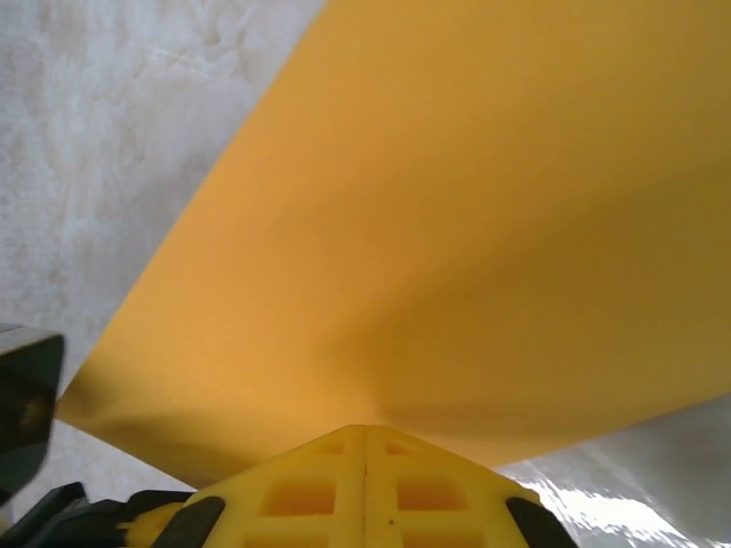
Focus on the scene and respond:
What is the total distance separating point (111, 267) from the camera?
0.916ft

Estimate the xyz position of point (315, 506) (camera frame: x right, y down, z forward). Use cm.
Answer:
(-0.8, 3.7, 7.2)

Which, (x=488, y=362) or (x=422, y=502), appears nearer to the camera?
(x=422, y=502)

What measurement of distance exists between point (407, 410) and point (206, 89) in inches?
6.35

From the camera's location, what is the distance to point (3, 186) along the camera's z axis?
1.479ft

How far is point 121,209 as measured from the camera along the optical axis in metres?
0.262

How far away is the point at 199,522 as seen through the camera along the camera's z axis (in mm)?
58

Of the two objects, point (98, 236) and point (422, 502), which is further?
point (98, 236)

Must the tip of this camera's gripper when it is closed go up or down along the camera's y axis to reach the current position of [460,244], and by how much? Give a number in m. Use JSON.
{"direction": "up", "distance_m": 0.043}

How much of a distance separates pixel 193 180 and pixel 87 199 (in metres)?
0.142

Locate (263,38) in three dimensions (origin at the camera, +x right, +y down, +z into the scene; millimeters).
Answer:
(-38, -90, 167)

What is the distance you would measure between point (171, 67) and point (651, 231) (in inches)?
8.44

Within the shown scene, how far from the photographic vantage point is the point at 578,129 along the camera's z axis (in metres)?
0.091

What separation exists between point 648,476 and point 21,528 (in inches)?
6.77

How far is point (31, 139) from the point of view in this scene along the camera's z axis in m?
0.376

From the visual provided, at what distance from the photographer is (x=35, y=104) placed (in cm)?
36.1

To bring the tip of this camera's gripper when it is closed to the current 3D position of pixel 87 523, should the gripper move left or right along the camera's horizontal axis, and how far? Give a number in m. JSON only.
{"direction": "left", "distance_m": 0.081}

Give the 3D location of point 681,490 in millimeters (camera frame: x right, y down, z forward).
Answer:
(64, 43, 90)

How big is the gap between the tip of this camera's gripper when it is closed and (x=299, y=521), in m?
0.036

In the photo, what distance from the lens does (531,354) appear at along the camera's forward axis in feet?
0.335

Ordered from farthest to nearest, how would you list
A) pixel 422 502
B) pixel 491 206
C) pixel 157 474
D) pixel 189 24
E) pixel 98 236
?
pixel 98 236 > pixel 157 474 > pixel 189 24 > pixel 491 206 > pixel 422 502

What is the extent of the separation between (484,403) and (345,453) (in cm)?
4.6

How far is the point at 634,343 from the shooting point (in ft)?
0.302

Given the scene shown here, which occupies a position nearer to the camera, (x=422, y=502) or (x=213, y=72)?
(x=422, y=502)

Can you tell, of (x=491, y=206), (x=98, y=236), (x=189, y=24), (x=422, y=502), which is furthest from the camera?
(x=98, y=236)

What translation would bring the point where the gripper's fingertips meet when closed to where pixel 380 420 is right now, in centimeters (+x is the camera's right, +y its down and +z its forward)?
(0.3, 0.3, 2.9)
